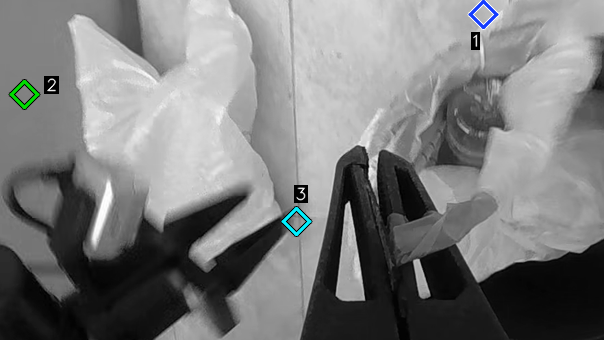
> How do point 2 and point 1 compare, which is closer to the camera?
Point 1.
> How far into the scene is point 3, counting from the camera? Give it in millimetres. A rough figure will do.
711mm.
